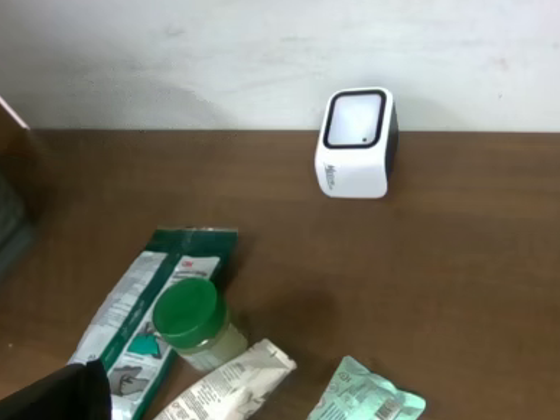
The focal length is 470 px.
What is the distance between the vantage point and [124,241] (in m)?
0.691

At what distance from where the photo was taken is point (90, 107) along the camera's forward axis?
94.9 cm

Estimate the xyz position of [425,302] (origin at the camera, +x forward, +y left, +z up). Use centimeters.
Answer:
(45.9, -14.7, -9.3)

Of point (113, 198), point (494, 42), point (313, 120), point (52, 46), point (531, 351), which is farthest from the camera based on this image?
point (52, 46)

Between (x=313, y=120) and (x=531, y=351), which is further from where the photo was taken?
(x=313, y=120)

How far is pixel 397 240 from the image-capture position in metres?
0.526

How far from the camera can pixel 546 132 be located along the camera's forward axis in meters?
0.566

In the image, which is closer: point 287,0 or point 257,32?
point 287,0

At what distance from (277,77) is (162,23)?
18.9 cm

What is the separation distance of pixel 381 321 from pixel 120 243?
0.406 m

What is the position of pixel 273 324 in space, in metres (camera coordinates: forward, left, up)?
(0.503, 0.005, -0.123)

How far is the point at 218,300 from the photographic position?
1.446ft

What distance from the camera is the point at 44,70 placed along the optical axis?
922mm

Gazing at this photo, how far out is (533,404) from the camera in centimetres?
35.8

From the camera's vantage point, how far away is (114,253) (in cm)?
67.9

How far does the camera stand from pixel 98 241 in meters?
0.711

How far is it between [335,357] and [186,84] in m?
0.524

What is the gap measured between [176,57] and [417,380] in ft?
1.943

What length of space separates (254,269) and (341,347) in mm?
157

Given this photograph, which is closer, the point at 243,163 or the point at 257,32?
the point at 257,32

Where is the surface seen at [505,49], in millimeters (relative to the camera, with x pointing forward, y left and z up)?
(515, -259, 183)

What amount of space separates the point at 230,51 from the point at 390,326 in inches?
18.06

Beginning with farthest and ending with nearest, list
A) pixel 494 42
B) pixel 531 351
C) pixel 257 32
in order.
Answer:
pixel 257 32 > pixel 494 42 > pixel 531 351
